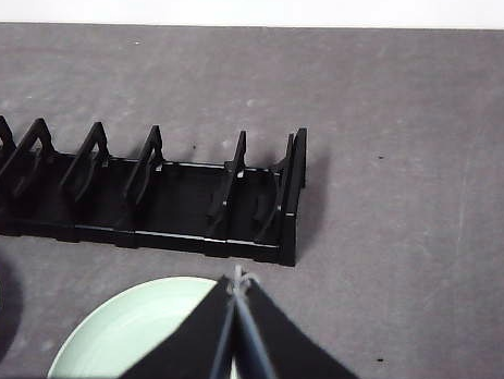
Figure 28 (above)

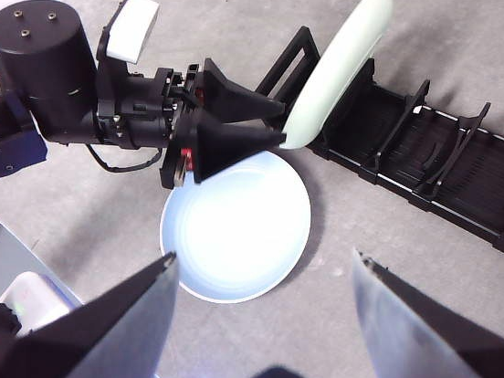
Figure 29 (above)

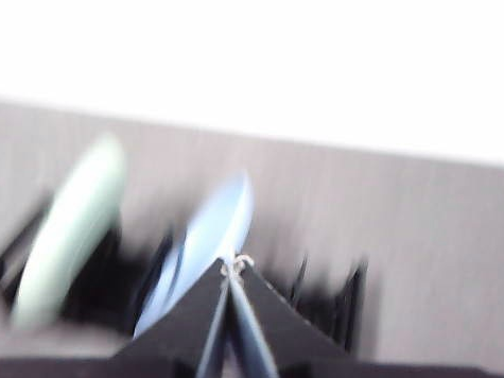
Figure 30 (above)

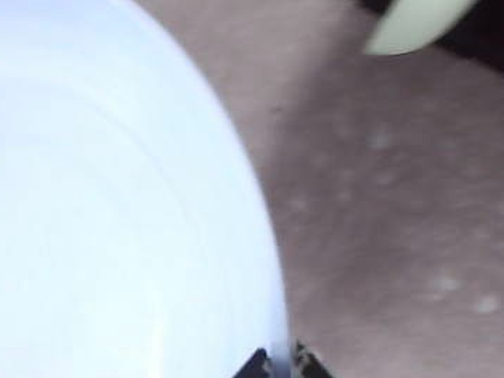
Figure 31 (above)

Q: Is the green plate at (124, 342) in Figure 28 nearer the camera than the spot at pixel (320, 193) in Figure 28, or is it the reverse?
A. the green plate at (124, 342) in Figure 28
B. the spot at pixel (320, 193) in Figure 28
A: A.
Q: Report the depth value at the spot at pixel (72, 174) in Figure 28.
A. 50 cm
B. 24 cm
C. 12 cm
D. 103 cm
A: A.
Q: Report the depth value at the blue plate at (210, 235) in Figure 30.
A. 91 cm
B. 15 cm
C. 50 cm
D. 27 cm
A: C.
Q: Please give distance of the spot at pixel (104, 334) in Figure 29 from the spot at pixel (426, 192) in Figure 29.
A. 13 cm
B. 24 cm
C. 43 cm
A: C.
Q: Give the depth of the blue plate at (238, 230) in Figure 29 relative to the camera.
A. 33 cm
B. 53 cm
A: B.
